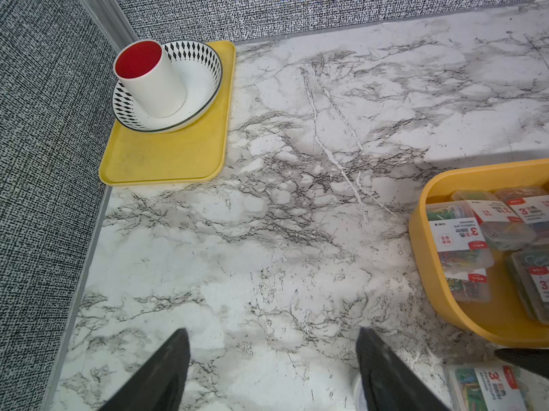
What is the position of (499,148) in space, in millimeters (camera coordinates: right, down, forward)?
(311, -75, 327)

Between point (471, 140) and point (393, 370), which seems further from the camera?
point (471, 140)

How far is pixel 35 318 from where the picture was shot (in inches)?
12.41

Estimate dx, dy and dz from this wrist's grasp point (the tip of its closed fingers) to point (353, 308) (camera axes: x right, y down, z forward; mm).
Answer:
(95, 62, 179)

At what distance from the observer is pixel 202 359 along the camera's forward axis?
27.1 cm

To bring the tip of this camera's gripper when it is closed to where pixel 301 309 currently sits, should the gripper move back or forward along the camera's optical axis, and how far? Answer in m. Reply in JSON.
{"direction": "forward", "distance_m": 0.185}

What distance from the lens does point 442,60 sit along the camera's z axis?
39.4cm

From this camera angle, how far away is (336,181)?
335 millimetres

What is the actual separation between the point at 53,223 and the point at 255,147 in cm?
33.2

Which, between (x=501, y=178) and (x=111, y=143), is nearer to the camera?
(x=501, y=178)

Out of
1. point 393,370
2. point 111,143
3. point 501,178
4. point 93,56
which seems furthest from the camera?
point 93,56

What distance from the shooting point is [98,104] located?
0.441 m

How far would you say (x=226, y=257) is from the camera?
313 mm

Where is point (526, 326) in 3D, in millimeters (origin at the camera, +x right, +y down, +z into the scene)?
(263, 119, 243)

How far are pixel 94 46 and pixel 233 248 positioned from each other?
18.11 inches

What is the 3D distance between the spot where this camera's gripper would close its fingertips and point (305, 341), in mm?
201

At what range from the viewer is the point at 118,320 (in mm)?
298

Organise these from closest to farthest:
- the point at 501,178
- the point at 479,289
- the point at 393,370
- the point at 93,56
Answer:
the point at 393,370 → the point at 479,289 → the point at 501,178 → the point at 93,56

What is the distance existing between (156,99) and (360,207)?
355 mm

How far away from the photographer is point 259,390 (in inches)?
9.98

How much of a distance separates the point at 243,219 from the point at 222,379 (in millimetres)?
184

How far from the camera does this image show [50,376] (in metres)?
0.327

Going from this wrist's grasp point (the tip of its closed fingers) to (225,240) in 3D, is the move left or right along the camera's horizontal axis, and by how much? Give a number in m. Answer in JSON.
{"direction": "left", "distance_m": 0.066}

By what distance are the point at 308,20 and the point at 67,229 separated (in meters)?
0.571

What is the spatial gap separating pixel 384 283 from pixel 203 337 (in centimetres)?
22.9

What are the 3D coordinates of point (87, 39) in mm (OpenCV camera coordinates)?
(-345, -287, 420)

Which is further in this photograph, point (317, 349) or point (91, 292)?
point (91, 292)
